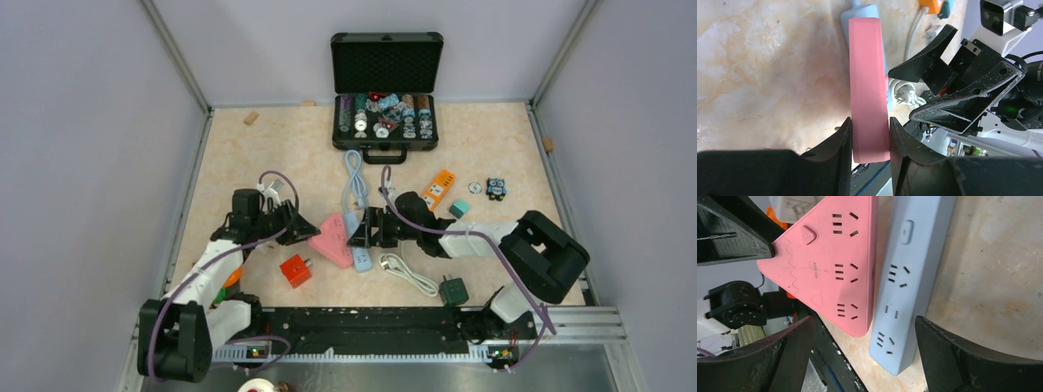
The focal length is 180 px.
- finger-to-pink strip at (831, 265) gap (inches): 2
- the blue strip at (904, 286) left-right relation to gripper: right
